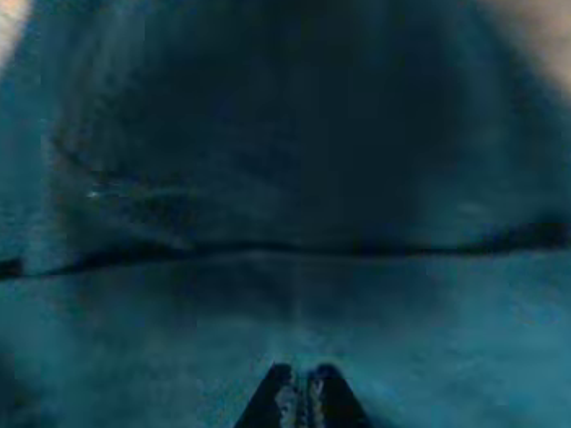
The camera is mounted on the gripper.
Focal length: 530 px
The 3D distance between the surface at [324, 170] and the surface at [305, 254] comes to 1.8 cm.
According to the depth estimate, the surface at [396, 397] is 12.0 cm from the camera.
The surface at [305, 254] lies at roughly 11.1 cm from the camera.
